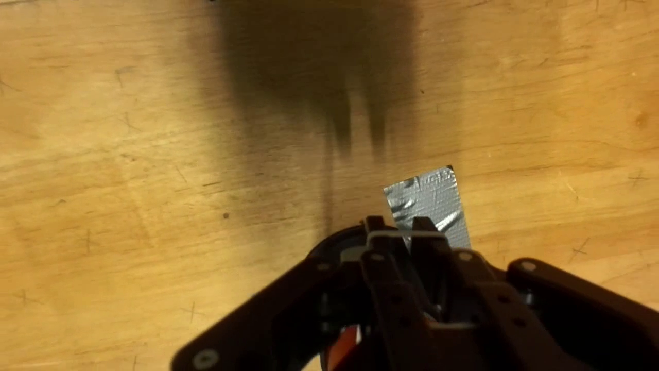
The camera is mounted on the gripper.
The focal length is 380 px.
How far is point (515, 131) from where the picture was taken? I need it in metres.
0.248 m
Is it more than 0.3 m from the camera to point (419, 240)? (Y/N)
N
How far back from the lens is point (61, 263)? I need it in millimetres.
256 mm
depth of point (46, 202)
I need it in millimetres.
239 mm
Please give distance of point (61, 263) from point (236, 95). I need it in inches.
6.6 in
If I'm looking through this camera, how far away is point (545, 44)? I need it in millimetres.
229 mm
